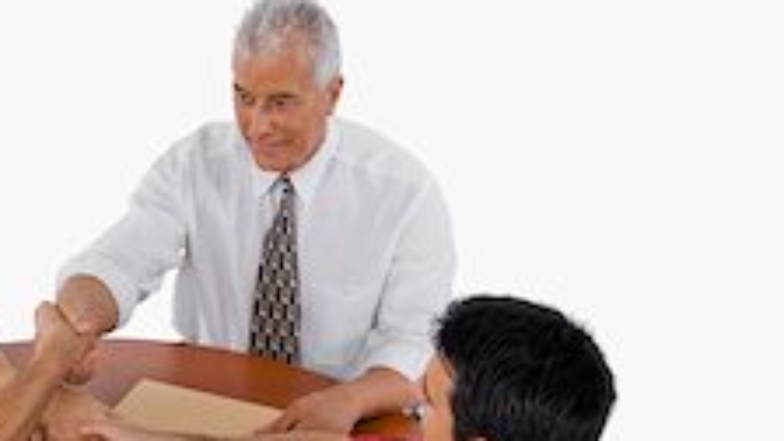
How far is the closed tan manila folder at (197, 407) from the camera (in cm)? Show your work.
Edge pixels: (121, 398), (266, 429)
Actual span ≈ 29.7 cm
Apparent span = √((266 - 121)² + (429 - 398)²) = 148 px
Focal length ≈ 1790 px
Depth = focal length · actual span / apparent span = 1790 · 29.7 / 148 = 359.2 cm
